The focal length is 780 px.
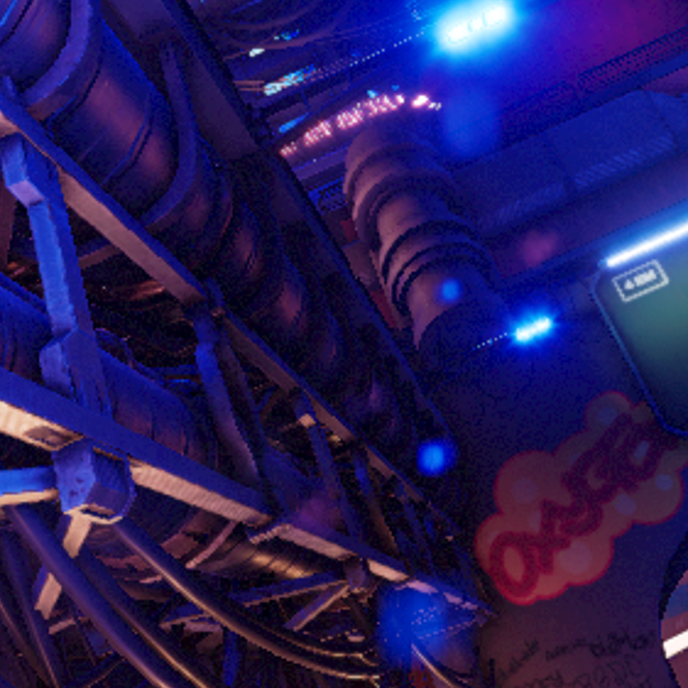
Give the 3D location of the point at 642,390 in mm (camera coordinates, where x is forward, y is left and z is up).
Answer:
(20844, -8346, -1302)

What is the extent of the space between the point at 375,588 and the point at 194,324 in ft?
18.3

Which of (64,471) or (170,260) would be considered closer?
(64,471)

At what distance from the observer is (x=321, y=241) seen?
1119 cm

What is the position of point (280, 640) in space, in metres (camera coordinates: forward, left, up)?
(6.58, 0.49, -2.47)

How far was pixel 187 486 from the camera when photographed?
528 centimetres

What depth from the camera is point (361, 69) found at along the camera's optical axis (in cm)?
940

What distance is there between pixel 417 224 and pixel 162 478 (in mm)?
17212

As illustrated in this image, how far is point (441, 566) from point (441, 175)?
12155 mm

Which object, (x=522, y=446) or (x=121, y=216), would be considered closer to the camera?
(x=121, y=216)

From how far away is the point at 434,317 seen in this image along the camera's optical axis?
19646mm

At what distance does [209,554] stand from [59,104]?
364 cm

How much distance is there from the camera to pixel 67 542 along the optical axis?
4.86 metres

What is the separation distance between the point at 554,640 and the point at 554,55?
3037cm

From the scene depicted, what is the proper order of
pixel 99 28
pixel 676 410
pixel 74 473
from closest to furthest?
pixel 74 473 < pixel 99 28 < pixel 676 410

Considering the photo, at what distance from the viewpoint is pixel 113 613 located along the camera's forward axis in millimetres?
4843

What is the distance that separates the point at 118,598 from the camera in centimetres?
530

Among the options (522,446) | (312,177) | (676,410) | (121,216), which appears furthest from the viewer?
(312,177)

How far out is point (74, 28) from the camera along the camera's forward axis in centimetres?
562

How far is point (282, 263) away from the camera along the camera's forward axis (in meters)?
8.69

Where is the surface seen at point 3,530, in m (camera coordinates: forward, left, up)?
(5.90, 2.37, -1.33)

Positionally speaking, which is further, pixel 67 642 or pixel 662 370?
pixel 662 370

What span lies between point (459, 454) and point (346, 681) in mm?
7204
